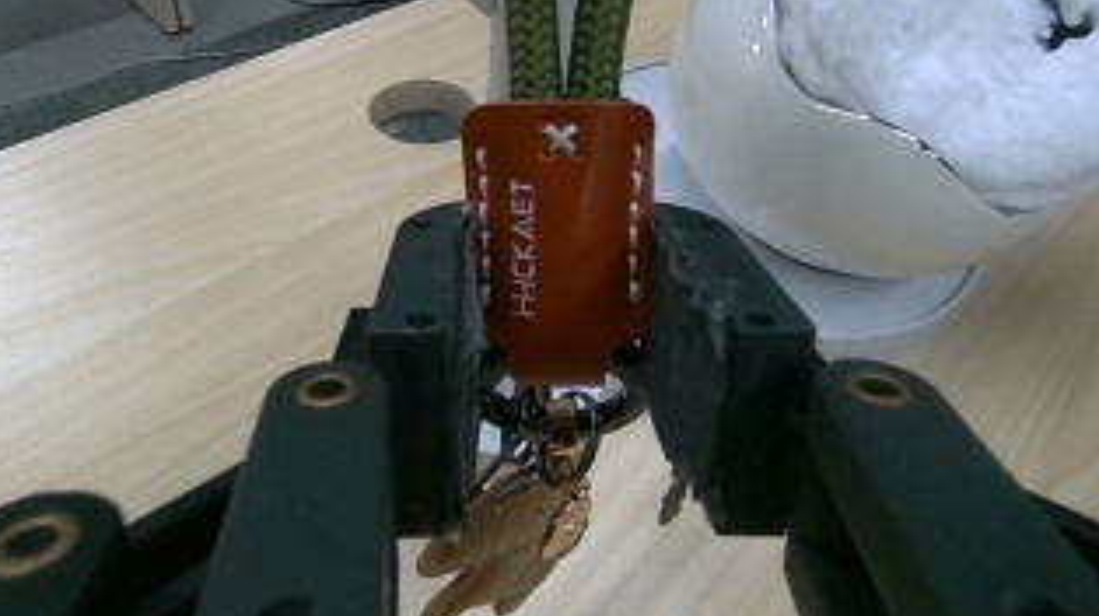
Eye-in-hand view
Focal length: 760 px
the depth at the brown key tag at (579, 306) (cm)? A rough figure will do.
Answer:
The camera is 9 centimetres from the brown key tag at (579, 306).
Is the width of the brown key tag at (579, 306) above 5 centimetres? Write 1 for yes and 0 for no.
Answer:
0
